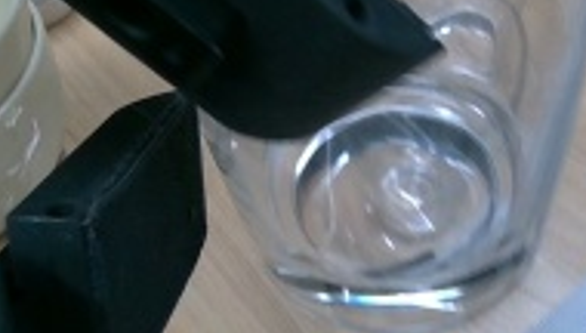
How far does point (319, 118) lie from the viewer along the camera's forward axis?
0.07 metres

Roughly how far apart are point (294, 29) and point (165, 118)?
3.1 centimetres

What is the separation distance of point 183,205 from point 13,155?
16.9 centimetres

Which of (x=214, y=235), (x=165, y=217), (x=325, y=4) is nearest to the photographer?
(x=325, y=4)

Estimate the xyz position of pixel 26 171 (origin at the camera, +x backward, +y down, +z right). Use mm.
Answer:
(-254, 1, -94)

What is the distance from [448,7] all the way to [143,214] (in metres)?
0.09

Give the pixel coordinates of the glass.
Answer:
(414, 127)

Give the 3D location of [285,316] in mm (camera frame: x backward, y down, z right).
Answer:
(-234, 50, -2)

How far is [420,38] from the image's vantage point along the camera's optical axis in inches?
2.64

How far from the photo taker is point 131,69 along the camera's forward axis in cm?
33.0

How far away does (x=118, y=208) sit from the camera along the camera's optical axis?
2.94 inches

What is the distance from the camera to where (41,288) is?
0.07 metres

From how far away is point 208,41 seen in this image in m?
0.06

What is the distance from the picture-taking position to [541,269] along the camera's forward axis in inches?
8.89

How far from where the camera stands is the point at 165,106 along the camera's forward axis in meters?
0.09

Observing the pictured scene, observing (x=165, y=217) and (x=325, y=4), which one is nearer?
(x=325, y=4)

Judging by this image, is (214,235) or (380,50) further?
(214,235)
